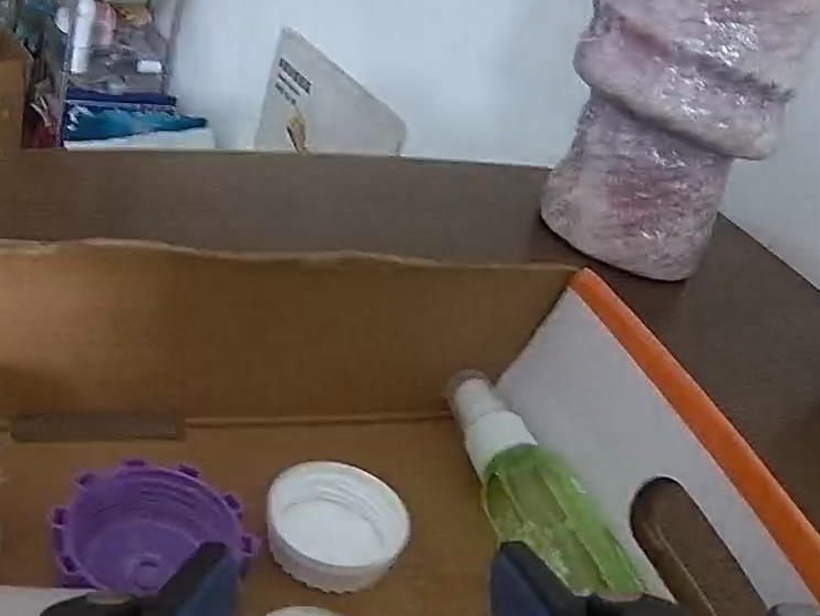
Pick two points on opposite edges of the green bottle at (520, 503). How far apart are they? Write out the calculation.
True span ≈ 3.1 cm
Edges: (491, 525), (570, 468)
Span in pixels = √((570 - 491)² + (525 - 468)²) = 97 px
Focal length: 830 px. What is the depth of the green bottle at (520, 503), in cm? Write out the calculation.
Depth = focal length · true span / span in pixels = 830 · 3.1 / 97 = 26.5 cm
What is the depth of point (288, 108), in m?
1.322
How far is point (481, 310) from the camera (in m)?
0.285
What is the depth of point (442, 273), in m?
0.269
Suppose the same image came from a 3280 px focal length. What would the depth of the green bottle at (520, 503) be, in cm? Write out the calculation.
Depth = focal length · true span / span in pixels = 3280 · 3.1 / 97 = 104.8 cm
